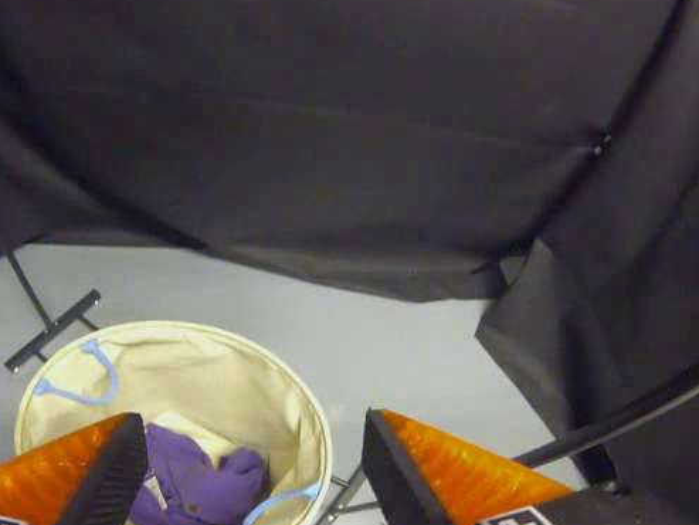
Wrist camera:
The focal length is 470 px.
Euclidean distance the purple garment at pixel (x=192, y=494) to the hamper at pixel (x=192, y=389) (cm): 20.1
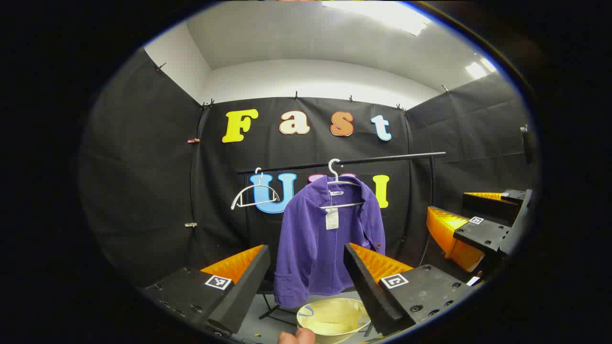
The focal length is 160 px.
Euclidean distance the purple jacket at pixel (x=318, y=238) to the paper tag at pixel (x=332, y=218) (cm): 10.6
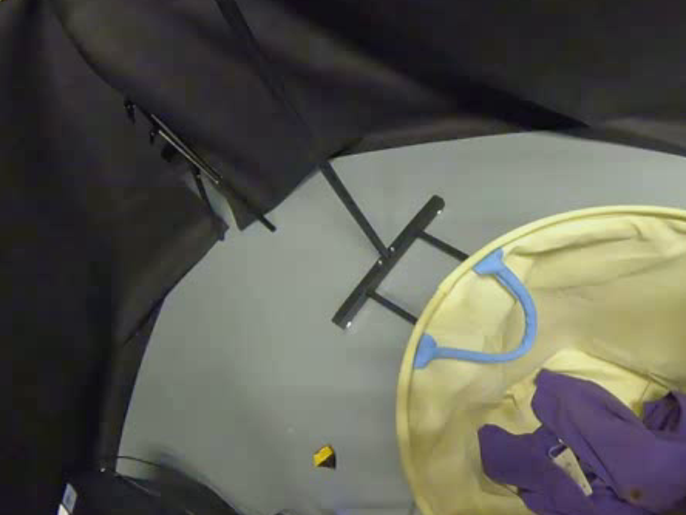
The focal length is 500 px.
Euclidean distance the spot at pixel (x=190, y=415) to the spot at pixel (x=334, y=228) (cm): 47.4
